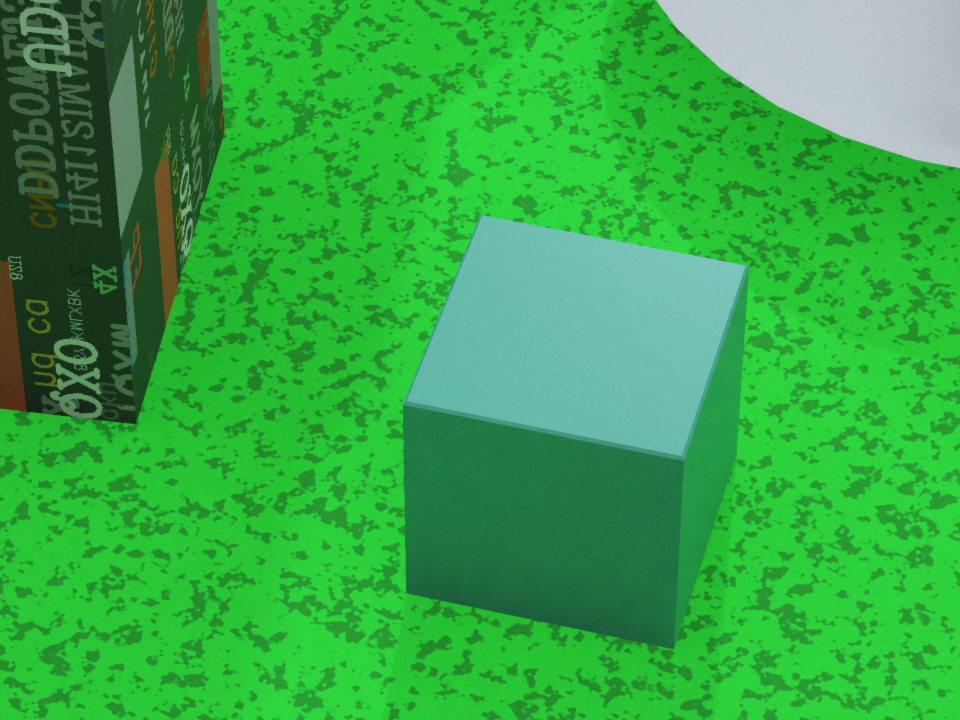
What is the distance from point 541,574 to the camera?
2.450ft

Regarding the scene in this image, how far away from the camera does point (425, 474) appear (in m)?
0.736

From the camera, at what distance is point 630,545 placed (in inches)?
28.92

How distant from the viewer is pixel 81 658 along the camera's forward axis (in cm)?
75.0

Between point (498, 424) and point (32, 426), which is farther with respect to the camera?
point (32, 426)

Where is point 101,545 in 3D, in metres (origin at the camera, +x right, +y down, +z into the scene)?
(-0.072, 0.035, 0.770)

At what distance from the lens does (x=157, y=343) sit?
2.639 feet

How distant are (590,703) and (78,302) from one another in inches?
4.92

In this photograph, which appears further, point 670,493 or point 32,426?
point 32,426

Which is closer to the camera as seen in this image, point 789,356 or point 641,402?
point 641,402

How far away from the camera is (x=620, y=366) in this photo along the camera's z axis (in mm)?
731

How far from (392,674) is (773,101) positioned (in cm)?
15.6

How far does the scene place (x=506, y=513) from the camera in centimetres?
73.8

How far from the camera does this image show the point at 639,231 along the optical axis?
83.2cm

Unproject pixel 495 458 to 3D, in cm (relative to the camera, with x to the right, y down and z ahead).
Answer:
(0.3, 1.8, 72.8)

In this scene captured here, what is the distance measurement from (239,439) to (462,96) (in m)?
0.110

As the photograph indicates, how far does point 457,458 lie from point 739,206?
0.131m
